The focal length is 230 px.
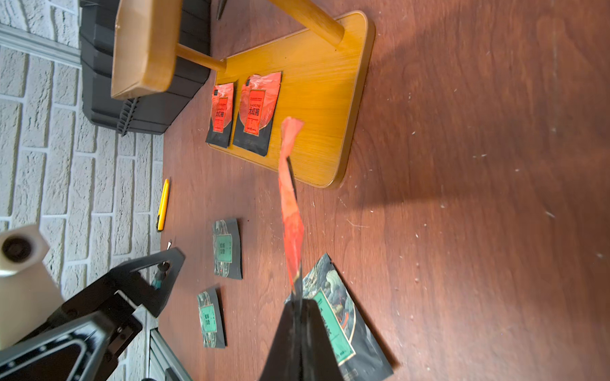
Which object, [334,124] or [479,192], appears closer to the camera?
[479,192]

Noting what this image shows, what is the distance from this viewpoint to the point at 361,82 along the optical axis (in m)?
0.179

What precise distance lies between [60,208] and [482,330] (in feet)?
2.795

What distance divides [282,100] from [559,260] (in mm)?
228

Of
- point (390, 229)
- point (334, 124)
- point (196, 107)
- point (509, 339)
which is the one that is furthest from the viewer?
point (196, 107)

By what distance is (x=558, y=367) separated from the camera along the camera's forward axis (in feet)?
0.349

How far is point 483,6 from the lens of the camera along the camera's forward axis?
127 millimetres

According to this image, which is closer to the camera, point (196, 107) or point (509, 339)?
point (509, 339)

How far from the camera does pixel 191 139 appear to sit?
0.488 m

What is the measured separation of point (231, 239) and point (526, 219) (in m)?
0.305

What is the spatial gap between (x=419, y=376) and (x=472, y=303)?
0.189 ft

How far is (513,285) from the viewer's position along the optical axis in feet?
0.384

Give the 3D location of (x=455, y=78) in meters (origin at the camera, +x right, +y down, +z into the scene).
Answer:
(0.090, -0.063, 0.136)

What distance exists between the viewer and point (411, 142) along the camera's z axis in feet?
0.504

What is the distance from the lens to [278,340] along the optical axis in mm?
69

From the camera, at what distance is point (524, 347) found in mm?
114

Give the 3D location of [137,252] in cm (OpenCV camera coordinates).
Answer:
(-50.0, 17.1, 67.7)
